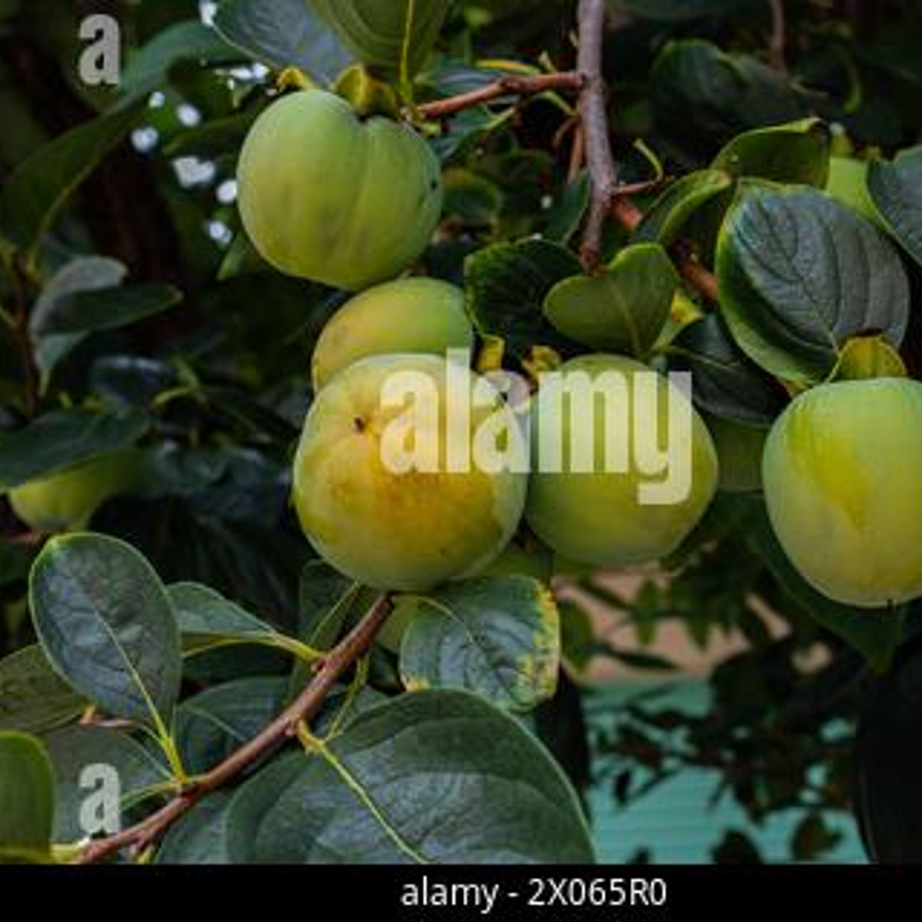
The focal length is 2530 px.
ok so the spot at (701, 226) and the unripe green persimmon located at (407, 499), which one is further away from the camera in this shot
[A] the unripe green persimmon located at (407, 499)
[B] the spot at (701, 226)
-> [B] the spot at (701, 226)
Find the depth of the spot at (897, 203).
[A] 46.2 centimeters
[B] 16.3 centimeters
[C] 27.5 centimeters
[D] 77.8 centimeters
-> [D] 77.8 centimeters
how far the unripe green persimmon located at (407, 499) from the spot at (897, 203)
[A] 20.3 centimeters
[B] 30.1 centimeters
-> [A] 20.3 centimeters
